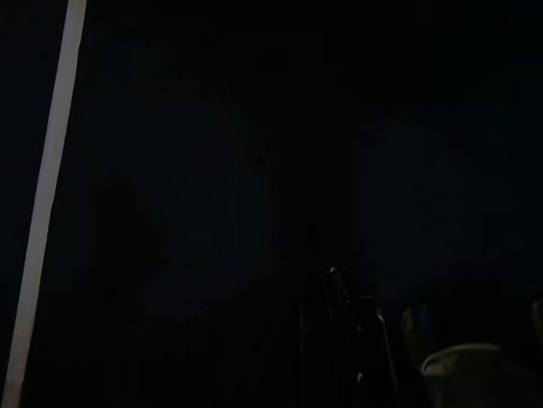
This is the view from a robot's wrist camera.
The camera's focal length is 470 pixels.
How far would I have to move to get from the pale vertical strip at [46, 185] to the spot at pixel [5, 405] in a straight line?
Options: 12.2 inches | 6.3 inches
12.2 inches
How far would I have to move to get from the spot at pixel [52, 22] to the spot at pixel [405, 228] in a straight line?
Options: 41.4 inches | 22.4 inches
22.4 inches
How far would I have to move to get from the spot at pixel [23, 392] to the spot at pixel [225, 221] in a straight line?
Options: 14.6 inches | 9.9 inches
14.6 inches
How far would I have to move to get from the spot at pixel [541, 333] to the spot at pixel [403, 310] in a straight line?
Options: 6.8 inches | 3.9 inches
6.8 inches
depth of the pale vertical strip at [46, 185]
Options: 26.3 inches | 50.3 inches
26.3 inches
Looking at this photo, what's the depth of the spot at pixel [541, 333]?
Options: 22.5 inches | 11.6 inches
22.5 inches
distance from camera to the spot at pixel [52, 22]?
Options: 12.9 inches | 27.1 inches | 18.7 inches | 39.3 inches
27.1 inches
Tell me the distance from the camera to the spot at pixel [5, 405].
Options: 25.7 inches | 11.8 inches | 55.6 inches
25.7 inches
